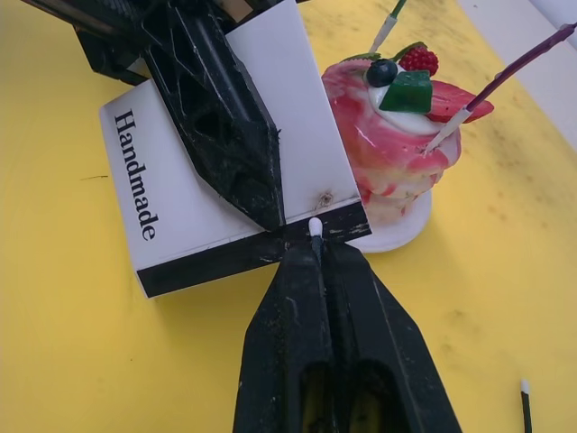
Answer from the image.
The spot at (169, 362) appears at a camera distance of 15.2 cm.
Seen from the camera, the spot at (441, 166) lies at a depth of 17.7 cm.
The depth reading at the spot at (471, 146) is 30.6 cm.
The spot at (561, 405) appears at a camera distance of 20.0 cm.
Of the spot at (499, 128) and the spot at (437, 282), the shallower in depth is the spot at (437, 282).
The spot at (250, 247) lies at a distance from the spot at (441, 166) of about 11.3 cm.
